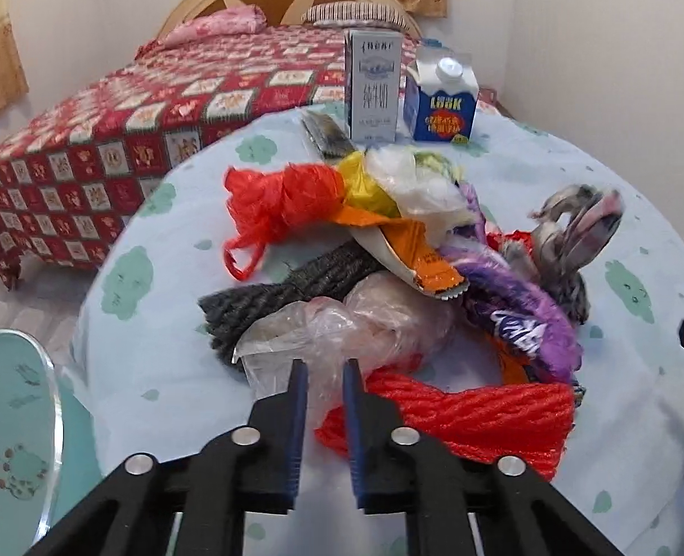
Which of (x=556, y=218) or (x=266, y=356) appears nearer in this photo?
(x=266, y=356)

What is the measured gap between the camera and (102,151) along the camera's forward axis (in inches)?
23.63

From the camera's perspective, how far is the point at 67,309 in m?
0.968

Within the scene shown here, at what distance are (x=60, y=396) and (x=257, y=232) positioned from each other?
17.5 centimetres

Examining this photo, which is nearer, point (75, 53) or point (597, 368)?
point (597, 368)

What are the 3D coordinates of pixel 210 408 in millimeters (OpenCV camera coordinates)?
(-64, 64, 152)

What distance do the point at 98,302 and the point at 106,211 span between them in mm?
697

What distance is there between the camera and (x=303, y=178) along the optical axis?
8.08 inches

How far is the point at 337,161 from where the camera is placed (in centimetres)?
34.0

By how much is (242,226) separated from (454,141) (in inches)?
11.52

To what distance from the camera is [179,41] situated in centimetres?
162.9

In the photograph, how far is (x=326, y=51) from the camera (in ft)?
3.087

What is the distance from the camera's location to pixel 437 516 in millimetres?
50

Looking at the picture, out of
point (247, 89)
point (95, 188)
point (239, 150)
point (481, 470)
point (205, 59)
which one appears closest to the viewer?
point (481, 470)

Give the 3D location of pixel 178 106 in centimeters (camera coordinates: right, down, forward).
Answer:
(-31.5, -33.9, 56.7)

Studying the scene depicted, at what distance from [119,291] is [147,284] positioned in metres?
0.023

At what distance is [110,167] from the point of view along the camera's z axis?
62.9 cm

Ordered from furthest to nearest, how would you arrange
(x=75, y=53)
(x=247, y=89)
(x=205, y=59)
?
(x=75, y=53) > (x=205, y=59) > (x=247, y=89)

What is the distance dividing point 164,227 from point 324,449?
0.705 ft

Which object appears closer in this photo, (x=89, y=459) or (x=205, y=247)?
(x=89, y=459)

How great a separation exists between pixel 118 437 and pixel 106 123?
2.384 ft

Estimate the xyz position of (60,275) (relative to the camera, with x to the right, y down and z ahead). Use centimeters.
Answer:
(-115.6, -1.8, 108.7)

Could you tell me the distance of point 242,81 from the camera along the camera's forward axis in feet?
2.001
